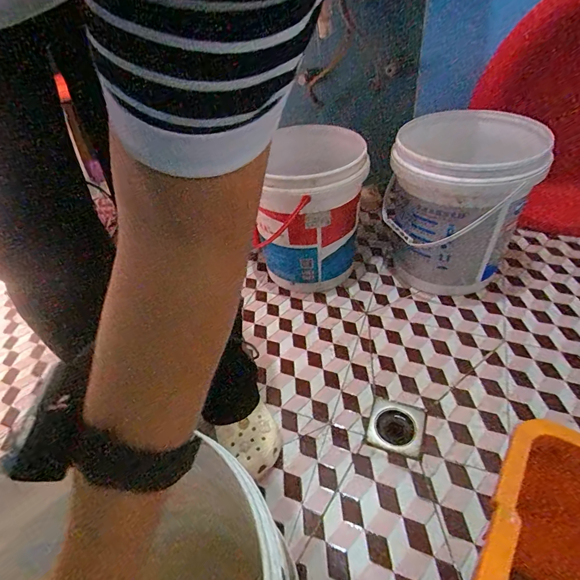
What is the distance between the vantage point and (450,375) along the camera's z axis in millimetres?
746

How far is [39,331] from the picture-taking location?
1.402ft

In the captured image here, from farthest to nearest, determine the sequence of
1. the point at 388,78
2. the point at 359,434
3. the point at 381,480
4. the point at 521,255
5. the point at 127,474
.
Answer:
the point at 521,255, the point at 388,78, the point at 359,434, the point at 381,480, the point at 127,474

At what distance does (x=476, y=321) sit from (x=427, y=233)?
0.788ft

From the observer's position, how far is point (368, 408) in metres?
0.712

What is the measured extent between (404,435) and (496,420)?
168mm

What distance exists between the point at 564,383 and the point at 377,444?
396mm

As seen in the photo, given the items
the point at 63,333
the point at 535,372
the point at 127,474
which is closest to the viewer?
the point at 127,474

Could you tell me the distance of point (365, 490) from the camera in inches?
23.64

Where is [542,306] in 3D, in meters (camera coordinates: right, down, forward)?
(0.589, 0.038, 0.850)

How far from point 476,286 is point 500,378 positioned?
24.1 centimetres

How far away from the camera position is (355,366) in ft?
2.567

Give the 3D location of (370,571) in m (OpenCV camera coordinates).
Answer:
(0.113, 0.397, 0.515)

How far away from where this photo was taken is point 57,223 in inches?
16.23

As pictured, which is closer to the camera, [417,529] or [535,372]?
[417,529]

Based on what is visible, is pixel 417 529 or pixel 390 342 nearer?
pixel 417 529

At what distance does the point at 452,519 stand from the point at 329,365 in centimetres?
34.2

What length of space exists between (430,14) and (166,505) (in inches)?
34.65

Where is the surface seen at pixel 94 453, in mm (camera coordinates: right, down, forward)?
(-111, 93, 207)

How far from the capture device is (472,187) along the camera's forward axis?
703 mm

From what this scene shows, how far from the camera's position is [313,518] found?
1.878 ft

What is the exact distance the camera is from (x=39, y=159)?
394 mm

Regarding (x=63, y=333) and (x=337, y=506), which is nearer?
(x=63, y=333)
